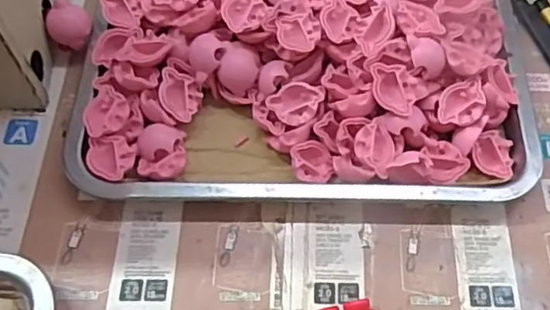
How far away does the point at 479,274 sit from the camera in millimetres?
367

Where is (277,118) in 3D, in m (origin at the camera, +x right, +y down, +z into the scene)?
(0.002, -0.025, 0.399)

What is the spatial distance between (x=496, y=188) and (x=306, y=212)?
0.124 metres

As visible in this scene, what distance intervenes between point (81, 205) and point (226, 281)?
106 millimetres

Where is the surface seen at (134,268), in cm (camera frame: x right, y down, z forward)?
(-8.5, 6.9, 37.5)

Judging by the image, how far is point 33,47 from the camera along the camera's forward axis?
405 millimetres

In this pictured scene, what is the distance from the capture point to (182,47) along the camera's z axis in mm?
413

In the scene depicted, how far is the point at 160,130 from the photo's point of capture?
40.2 cm

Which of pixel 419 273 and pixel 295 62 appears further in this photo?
pixel 295 62

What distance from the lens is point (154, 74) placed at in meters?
0.408

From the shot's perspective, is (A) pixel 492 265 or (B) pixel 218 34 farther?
(B) pixel 218 34

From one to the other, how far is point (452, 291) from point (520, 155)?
10.4 centimetres

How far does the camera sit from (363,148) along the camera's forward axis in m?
0.377

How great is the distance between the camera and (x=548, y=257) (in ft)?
1.213

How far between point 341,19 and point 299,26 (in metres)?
0.031

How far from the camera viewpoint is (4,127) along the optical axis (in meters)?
0.418

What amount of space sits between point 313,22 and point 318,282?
17.0 centimetres

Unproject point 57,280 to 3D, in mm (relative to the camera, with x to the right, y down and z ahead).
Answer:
(-129, 75, 370)

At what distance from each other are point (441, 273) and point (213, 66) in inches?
7.93

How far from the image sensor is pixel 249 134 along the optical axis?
41.1cm
